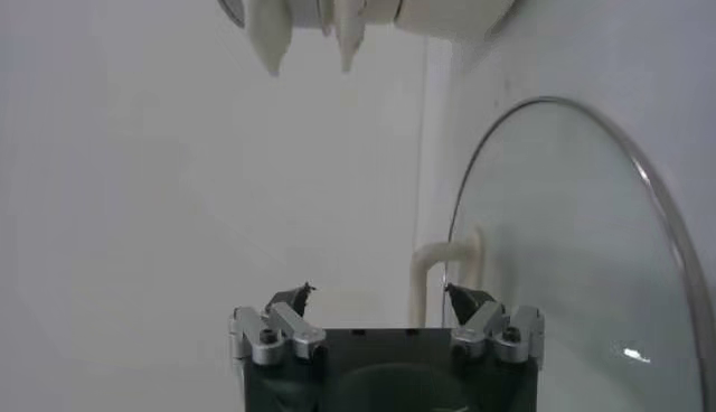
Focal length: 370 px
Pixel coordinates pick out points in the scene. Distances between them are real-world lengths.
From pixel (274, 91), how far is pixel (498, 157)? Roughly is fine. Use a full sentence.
A straight line from pixel (274, 91) to pixel (498, 157) would be 0.39 m long.
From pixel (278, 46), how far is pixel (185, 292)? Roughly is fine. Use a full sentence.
A straight line from pixel (278, 46) to pixel (185, 292) would be 0.44 m long.
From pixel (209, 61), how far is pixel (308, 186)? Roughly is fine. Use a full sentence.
A straight line from pixel (209, 61) to pixel (308, 186) would be 0.24 m long.
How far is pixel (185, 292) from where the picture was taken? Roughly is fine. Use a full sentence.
From the viewpoint of this photo, pixel (185, 292) is 0.57 m away.
